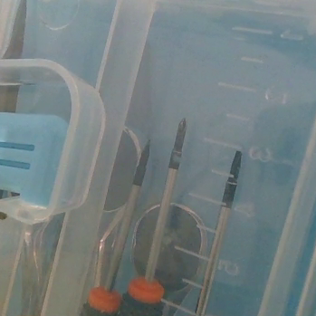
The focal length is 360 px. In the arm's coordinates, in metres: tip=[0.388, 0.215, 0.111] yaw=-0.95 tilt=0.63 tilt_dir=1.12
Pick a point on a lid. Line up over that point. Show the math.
Lid: pixel (299, 67)
Spot straight below the gripper: (215, 233)
Offset right in the image: about 0.043 m
Offset up in the image: about 0.081 m
Image right, in the arm's axes = (cos(yaw), sin(yaw)) = (cos(-0.95), sin(-0.95)) = (0.582, -0.813)
Image up, in the arm's axes = (-sin(yaw), cos(yaw)) = (0.813, 0.582)
Move = offset right * image right + offset up * image up = 0.043 * (0.582, -0.813) + 0.081 * (0.813, 0.582) = (0.091, 0.012) m
New position = tip + move = (0.388, 0.215) + (0.091, 0.012) = (0.479, 0.227) m
Distance to move = sqrt(0.091^2 + 0.012^2) = 0.092 m
Already lined up (within 0.02 m)? 0.092 >= 0.02, so no
